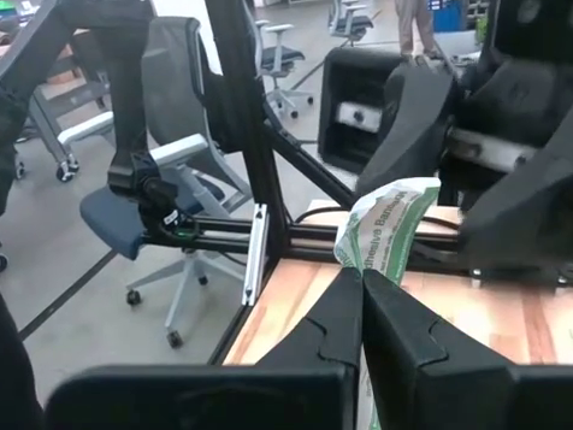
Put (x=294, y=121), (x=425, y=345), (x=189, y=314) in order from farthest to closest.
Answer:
(x=294, y=121)
(x=189, y=314)
(x=425, y=345)

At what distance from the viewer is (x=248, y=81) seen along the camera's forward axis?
19.66 inches

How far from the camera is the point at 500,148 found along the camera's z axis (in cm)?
15.5

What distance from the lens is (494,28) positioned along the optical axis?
0.157m

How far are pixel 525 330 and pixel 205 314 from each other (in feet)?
4.794

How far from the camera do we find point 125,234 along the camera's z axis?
1.360 m

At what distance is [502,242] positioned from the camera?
0.342ft

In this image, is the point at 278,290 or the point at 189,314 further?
the point at 189,314

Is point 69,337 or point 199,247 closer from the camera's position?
point 199,247

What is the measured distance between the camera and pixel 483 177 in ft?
0.549

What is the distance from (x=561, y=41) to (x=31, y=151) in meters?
4.583

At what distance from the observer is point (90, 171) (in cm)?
328.0

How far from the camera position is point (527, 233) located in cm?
11.0

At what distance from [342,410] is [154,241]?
0.745m

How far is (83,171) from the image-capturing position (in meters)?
3.303

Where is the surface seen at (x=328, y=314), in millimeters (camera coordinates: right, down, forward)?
(8, 20, 76)

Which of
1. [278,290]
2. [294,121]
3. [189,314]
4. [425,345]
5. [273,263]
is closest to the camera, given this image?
[425,345]

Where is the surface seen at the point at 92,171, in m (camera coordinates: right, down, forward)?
(-1.542, -0.346, 3.275)

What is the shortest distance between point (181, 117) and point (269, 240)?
0.957 metres

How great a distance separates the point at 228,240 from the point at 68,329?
147.3 cm

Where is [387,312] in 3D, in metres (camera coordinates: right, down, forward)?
(0.020, 0.019, 0.076)

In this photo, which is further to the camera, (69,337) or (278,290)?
(69,337)

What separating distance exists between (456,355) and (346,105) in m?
0.158
